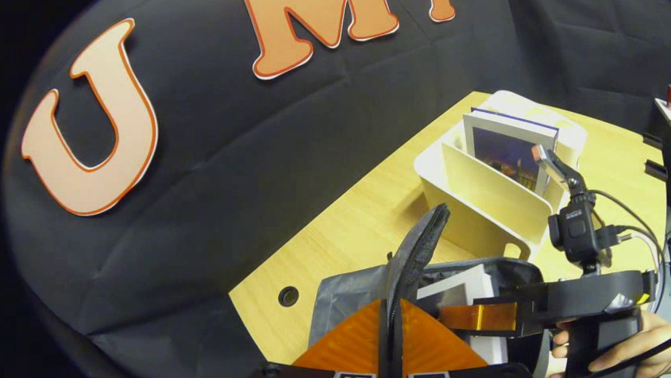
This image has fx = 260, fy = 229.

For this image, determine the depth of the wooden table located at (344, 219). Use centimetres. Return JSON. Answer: {"result_cm": 62.1}
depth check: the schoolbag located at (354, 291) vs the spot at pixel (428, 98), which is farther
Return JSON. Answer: {"result": "spot at pixel (428, 98)"}
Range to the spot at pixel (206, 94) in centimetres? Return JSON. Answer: {"result_cm": 36.2}
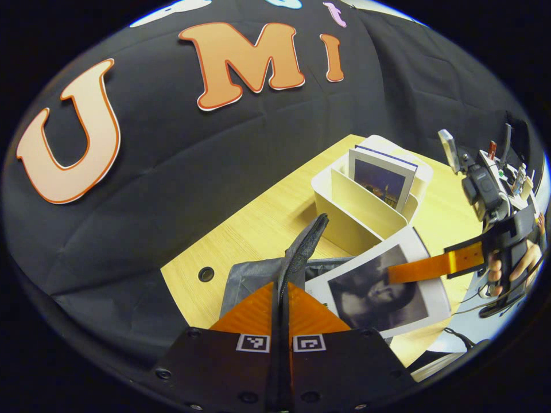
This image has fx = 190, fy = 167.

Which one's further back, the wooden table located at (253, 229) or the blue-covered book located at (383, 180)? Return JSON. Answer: {"result": "wooden table"}
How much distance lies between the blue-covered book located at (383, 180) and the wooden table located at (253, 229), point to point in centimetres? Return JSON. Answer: {"result_cm": 40.7}
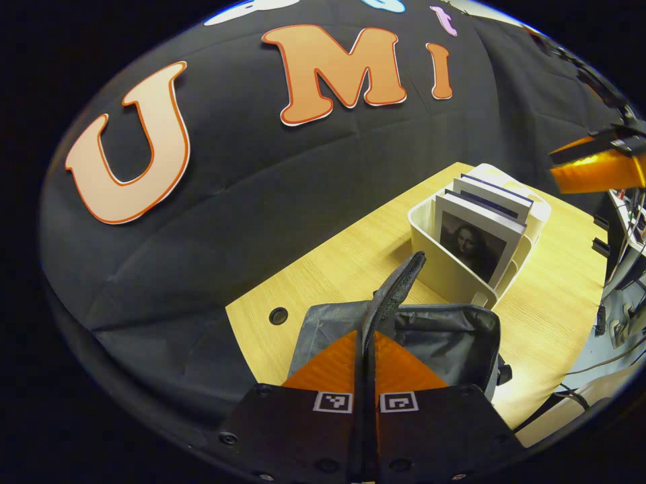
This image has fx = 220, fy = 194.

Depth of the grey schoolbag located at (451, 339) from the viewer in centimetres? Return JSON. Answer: {"result_cm": 29.8}
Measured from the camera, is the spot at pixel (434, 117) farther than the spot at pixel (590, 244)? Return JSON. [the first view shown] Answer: {"result": true}
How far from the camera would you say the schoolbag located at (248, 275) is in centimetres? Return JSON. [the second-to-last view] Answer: {"result_cm": 42.0}
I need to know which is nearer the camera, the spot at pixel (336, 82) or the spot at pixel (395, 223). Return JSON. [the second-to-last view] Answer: {"result": "spot at pixel (395, 223)"}
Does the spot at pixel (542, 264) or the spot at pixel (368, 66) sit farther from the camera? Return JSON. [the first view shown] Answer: {"result": "spot at pixel (368, 66)"}
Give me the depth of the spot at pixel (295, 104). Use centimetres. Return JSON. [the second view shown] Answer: {"result_cm": 52.7}
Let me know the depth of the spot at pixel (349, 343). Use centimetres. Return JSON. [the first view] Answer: {"result_cm": 8.5}
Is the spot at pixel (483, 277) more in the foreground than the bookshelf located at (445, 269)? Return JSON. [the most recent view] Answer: {"result": true}
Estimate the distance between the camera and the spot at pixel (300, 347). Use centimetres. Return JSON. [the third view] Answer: {"result_cm": 39.4}
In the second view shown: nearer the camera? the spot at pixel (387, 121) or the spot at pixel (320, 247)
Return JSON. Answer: {"result": "spot at pixel (320, 247)"}
